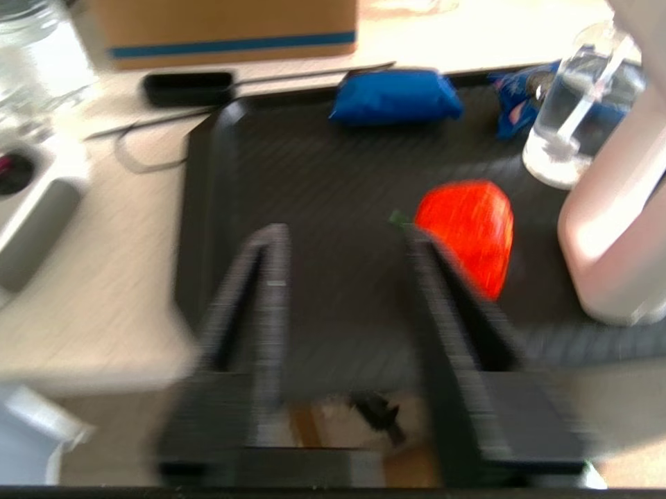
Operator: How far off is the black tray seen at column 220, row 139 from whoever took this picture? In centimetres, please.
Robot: I'd estimate 39.3 cm.
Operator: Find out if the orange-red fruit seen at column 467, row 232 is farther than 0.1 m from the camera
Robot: yes
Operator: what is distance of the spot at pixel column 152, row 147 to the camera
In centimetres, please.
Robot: I'd estimate 41.6 cm.
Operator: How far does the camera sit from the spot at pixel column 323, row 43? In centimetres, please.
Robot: About 48.4 cm.
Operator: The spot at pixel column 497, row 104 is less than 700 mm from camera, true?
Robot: yes
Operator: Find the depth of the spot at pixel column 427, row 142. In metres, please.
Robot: Around 0.411 m.
